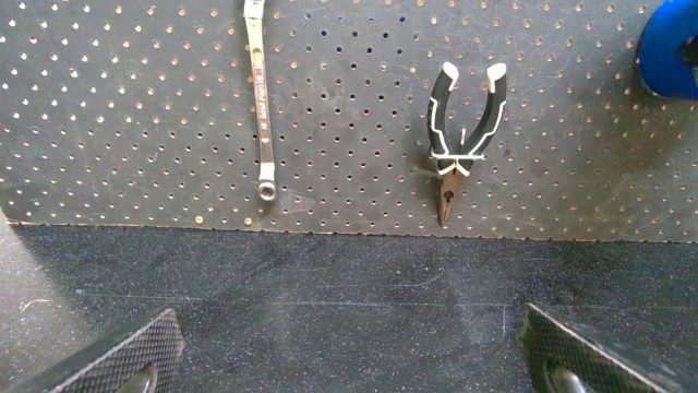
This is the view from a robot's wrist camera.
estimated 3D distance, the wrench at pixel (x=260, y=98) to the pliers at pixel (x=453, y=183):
19.2 centimetres
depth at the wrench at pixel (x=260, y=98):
31.0 centimetres
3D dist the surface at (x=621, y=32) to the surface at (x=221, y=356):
40.6 centimetres
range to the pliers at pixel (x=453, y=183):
33.1 centimetres
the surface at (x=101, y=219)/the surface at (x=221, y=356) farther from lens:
The surface at (x=101, y=219)
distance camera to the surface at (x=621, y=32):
29.1 centimetres
